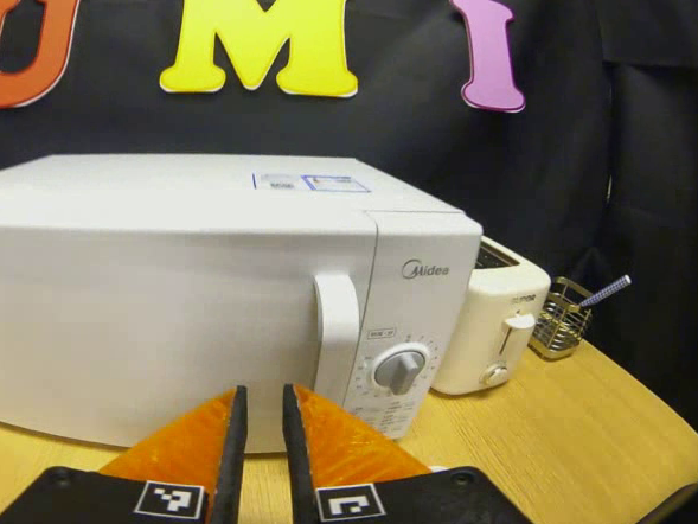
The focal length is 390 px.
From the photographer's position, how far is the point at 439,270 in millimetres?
232

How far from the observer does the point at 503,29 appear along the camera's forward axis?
620 millimetres

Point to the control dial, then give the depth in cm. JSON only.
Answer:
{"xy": [399, 369], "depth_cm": 25.5}

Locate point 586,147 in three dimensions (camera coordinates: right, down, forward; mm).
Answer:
(623, -299, 789)

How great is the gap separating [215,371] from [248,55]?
1.900ft

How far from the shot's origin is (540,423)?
1.162 feet

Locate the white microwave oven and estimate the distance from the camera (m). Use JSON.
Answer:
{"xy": [138, 313], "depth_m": 0.181}

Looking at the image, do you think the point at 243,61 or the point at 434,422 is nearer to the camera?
the point at 434,422

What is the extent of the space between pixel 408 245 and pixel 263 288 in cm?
8.6

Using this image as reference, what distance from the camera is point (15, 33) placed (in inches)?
13.88

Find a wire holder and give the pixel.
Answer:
(562, 319)

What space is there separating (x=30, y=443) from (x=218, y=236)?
0.290 metres

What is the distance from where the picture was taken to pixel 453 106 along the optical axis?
0.662 m

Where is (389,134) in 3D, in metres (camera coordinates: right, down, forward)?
(0.080, -0.259, 0.651)

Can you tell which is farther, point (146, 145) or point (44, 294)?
point (146, 145)

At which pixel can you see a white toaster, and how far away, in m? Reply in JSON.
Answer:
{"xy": [495, 325], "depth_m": 0.358}

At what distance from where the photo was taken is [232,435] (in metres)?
0.106

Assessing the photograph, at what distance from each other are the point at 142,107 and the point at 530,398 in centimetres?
75.0

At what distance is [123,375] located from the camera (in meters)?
0.199

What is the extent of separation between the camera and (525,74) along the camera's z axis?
68.4 cm

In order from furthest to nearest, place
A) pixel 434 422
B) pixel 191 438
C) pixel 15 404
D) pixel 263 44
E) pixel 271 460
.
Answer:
pixel 263 44
pixel 434 422
pixel 271 460
pixel 15 404
pixel 191 438

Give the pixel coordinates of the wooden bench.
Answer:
(588, 432)
